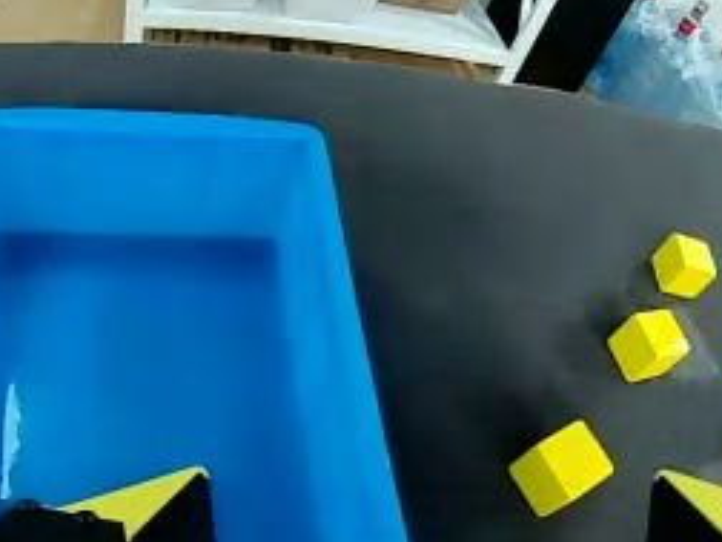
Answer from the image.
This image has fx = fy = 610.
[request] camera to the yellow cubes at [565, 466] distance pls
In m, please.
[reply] 0.248 meters
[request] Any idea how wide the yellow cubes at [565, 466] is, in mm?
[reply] 43 millimeters
